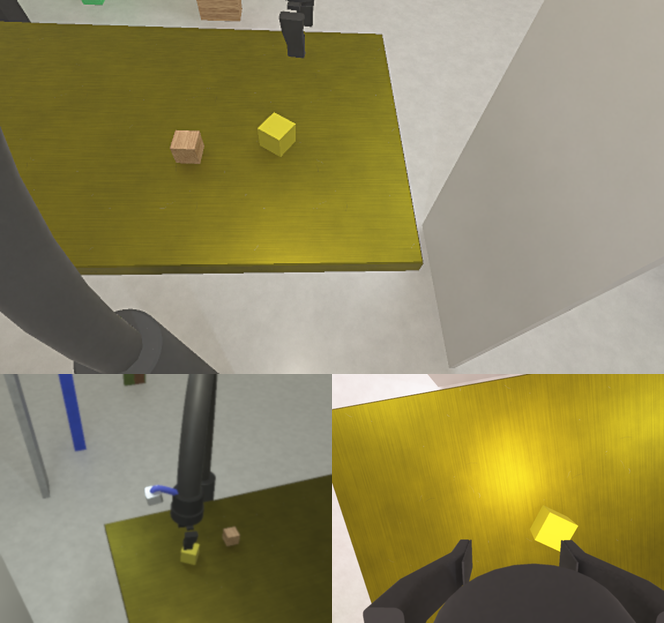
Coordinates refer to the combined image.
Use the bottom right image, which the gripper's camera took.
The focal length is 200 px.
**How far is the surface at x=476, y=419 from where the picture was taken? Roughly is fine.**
27 cm

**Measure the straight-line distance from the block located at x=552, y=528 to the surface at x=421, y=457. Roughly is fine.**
20 cm

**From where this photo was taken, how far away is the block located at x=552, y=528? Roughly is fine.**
25 cm

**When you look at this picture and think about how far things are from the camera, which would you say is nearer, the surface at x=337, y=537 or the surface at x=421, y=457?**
the surface at x=421, y=457

